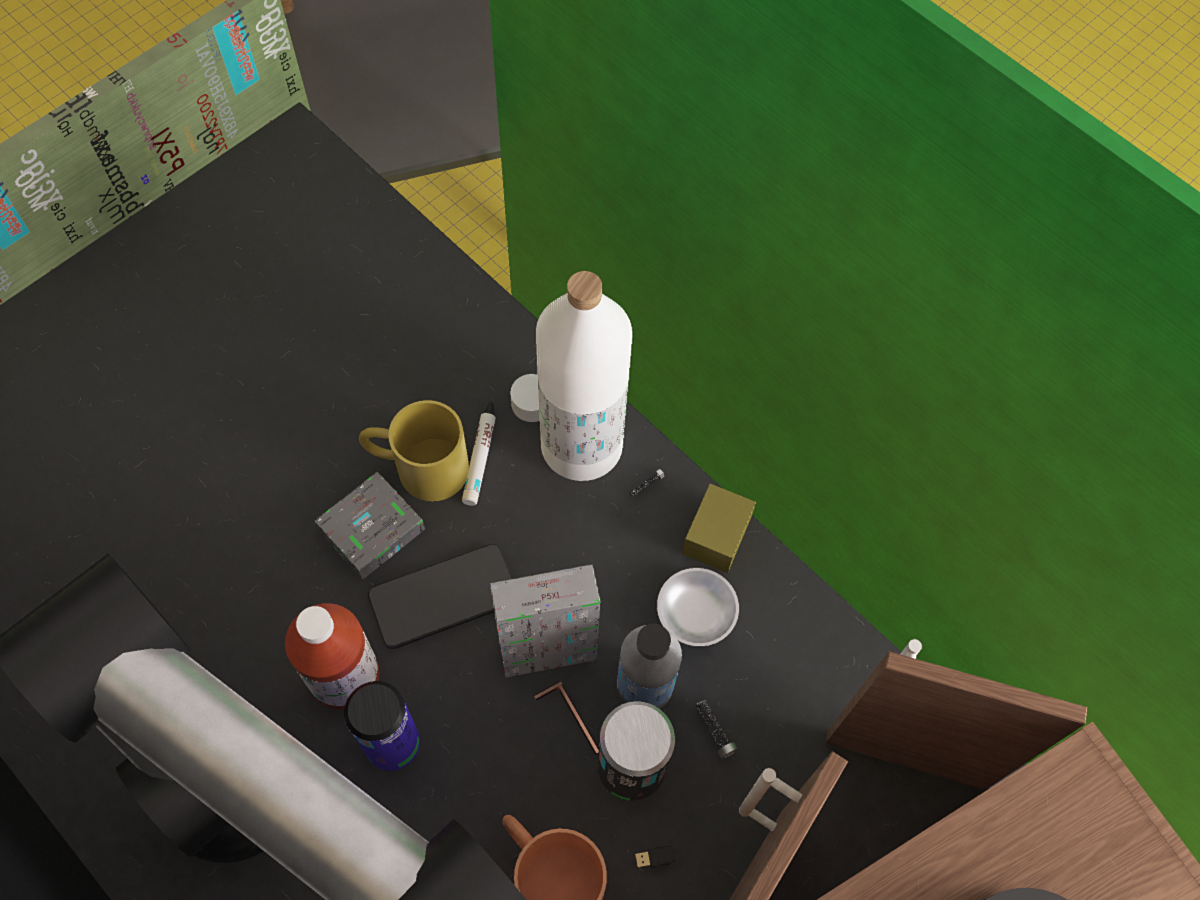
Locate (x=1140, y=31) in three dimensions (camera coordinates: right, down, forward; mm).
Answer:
(1206, -934, 2868)

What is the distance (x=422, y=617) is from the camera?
1.288 m

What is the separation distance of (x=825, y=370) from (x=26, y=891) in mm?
1143

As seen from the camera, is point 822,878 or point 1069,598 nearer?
point 822,878

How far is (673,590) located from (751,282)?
564 millimetres

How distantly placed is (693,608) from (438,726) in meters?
0.279

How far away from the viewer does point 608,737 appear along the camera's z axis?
112.6 centimetres

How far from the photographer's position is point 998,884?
94.0cm

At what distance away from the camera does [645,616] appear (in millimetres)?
1302

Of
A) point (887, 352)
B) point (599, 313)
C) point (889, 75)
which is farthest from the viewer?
point (887, 352)

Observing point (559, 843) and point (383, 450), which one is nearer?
point (559, 843)

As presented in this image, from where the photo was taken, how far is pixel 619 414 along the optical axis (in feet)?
4.160

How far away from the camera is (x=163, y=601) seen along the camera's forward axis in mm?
1298

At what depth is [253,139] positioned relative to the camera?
1551 mm

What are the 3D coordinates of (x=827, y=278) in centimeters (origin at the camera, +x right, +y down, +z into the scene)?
(27.8, -20.9, 156.8)

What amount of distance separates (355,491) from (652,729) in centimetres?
41.0

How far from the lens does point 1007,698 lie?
39.39 inches
